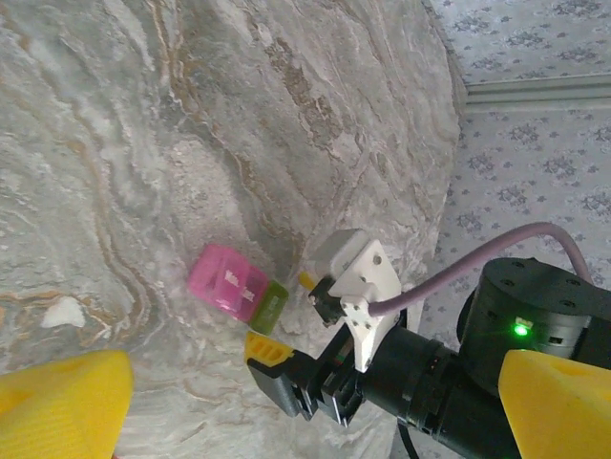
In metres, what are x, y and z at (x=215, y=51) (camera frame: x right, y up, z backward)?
(-0.065, 0.122, -0.255)

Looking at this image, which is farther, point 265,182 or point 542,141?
point 542,141

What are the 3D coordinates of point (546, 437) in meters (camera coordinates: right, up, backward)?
(0.047, -0.041, -0.073)

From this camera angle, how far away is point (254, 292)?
0.288 m

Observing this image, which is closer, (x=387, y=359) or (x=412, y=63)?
(x=387, y=359)

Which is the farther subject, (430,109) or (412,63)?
(430,109)

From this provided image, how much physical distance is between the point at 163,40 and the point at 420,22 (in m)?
0.390

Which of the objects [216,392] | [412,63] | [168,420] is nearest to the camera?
[168,420]

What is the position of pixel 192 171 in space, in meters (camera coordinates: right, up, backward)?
(-0.080, 0.040, -0.255)

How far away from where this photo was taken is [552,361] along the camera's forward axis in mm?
80

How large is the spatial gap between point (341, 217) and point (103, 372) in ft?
1.128

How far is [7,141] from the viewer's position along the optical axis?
0.174 m

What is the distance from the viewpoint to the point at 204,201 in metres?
0.267

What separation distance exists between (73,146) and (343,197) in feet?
0.878

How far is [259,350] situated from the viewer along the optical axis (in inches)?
10.90

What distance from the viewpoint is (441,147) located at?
621mm

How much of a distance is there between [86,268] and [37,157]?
6.4 cm

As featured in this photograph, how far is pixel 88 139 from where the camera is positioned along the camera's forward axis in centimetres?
20.1

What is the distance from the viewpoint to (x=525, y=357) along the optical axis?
3.24 inches

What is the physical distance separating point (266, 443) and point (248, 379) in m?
0.088

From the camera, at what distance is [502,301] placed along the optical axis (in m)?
0.182

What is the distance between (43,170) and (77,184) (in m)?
0.017

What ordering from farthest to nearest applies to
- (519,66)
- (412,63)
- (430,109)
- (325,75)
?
1. (519,66)
2. (430,109)
3. (412,63)
4. (325,75)
